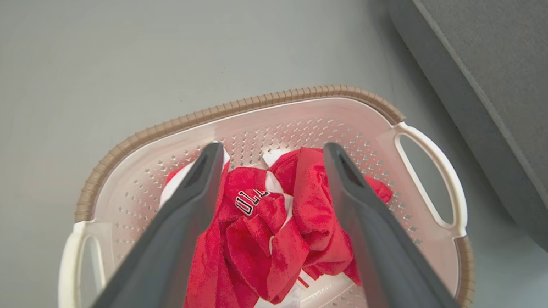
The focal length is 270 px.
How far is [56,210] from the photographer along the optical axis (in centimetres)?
32.4

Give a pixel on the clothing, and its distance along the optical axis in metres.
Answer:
[272,227], 0.241 metres

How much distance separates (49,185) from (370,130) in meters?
0.39

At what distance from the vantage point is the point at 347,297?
31.4cm

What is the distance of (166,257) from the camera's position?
6.7cm

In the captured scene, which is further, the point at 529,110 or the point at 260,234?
the point at 529,110

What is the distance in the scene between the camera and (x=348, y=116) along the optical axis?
284 mm

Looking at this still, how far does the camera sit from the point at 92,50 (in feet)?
1.30

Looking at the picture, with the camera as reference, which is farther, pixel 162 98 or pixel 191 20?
pixel 191 20

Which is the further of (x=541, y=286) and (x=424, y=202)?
(x=541, y=286)

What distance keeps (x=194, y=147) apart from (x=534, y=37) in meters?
0.38

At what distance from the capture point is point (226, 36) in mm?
449

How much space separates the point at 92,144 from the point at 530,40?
542 millimetres

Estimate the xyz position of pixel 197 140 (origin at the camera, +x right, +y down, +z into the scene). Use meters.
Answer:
(-0.070, -0.013, 0.247)

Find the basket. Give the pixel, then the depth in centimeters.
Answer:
(261, 107), 24.5 centimeters

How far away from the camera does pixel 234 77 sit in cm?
42.5

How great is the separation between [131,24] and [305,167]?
38.8cm

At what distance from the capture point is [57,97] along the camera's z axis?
0.36 metres

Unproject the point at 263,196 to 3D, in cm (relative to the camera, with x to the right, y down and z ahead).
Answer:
(-1.1, 4.2, 27.6)
